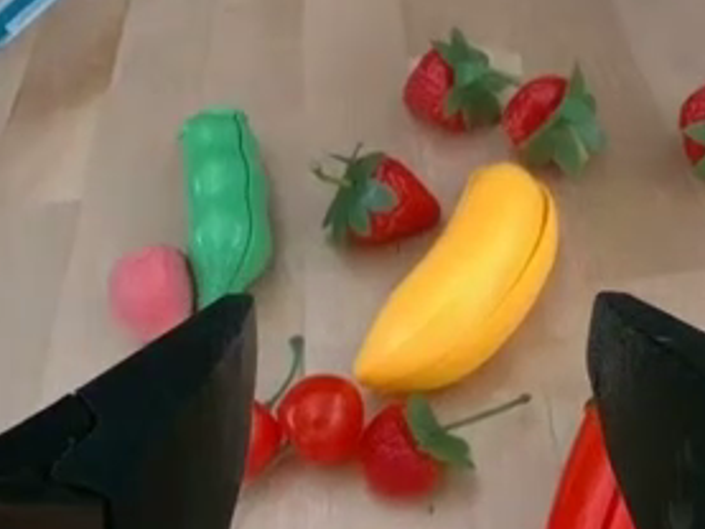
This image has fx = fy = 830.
The yellow banana at (456, 309) — how long is it? I need it in mm. Reply in plain English.
Answer: Approximately 81 millimetres.
Determine whether the yellow banana at (456, 309) is wider than 20 millimetres. (yes/no)
Answer: yes
distance from camera to the green pea pod at (230, 225)? I need it in mm. Reply in plain English.
Answer: It's 283 millimetres away.
If I drew a straight line from the green pea pod at (230, 225) to the yellow banana at (456, 309), how long would it be? I need it in mm. Reply in plain English.
Answer: The distance is about 86 millimetres.
